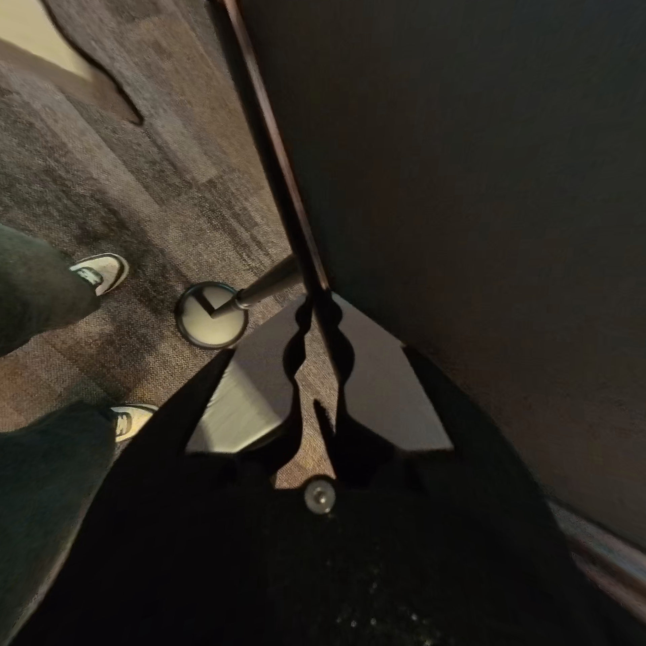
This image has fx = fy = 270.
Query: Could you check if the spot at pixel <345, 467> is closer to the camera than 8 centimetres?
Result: no
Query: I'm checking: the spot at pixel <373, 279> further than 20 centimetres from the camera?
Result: no
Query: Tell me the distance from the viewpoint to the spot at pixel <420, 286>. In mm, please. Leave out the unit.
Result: 91
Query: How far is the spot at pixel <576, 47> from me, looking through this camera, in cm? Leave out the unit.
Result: 4.0
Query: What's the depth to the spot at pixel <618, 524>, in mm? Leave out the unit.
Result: 69
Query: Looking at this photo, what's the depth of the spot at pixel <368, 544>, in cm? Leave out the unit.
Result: 4.5
